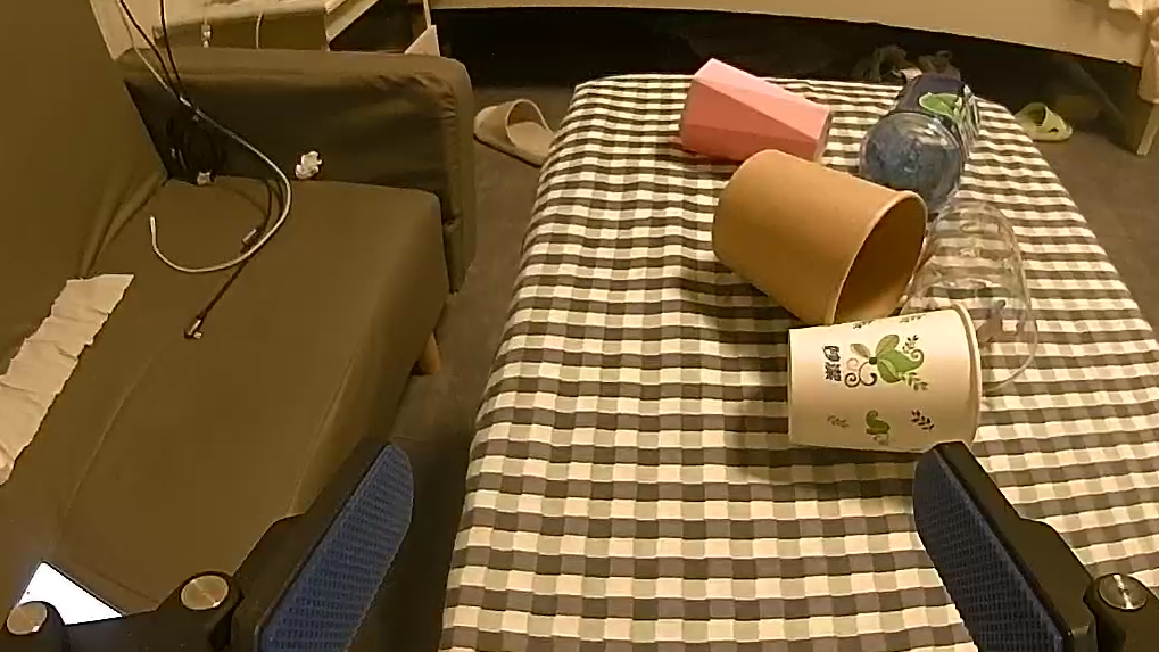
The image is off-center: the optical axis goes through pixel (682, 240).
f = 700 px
Query: In the camera's frame, with x right, y down, z forward, what is the (x, y, z) position of the blue plastic bottle in millimetres?
Result: (165, -74, 433)
